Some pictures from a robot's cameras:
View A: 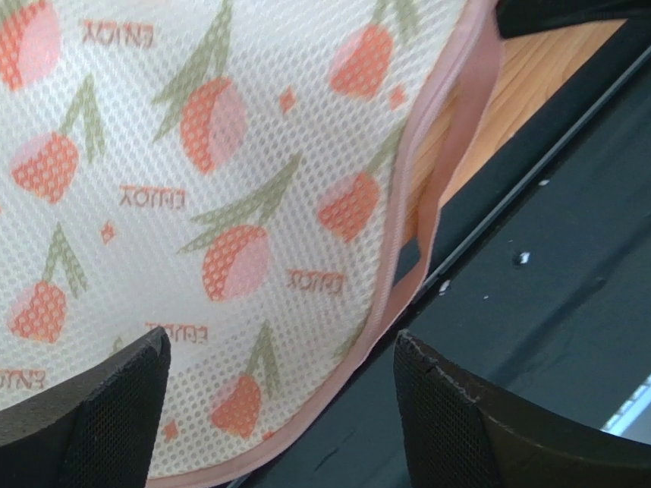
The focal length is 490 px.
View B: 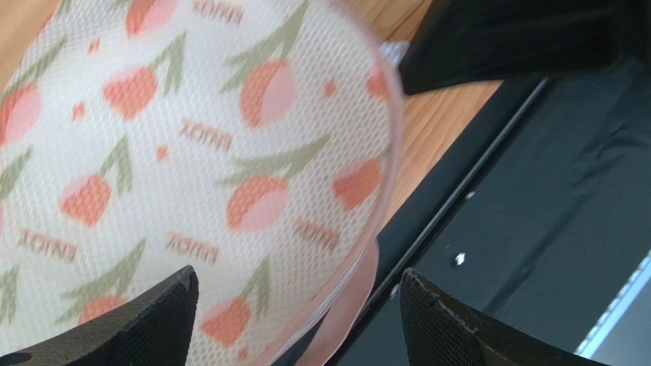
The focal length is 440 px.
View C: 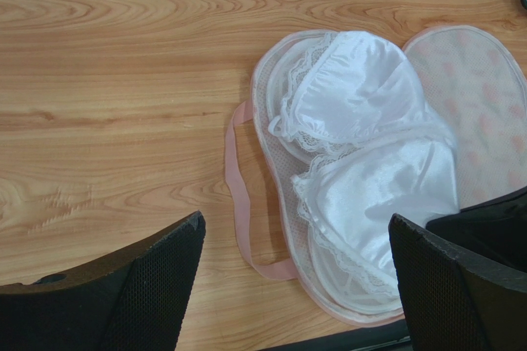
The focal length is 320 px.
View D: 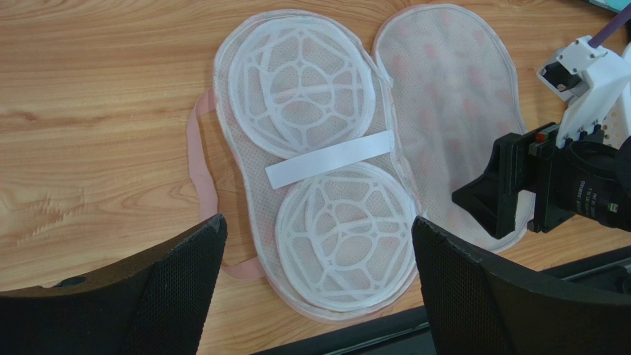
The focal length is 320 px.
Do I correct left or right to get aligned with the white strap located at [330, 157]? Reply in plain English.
I'm going with right.

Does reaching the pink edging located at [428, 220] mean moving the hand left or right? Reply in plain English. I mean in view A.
The pink edging located at [428, 220]? right.

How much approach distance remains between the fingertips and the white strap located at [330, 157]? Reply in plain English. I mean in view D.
0.158 meters along the approach axis.

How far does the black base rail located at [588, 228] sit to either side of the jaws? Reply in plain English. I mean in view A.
Probably 0.153 meters right.

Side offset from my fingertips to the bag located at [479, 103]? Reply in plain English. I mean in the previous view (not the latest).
My estimate is 0.239 meters right.

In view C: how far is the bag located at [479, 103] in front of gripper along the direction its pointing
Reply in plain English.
0.264 meters forward.

